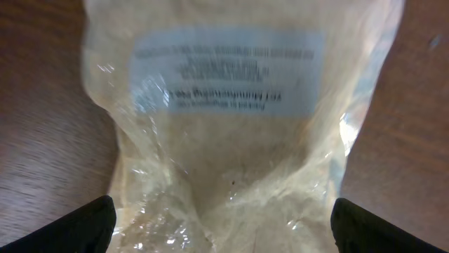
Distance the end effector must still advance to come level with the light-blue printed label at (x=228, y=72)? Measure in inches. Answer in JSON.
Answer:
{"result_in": 1.8}
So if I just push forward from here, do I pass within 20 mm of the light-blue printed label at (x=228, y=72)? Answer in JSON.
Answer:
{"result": false}
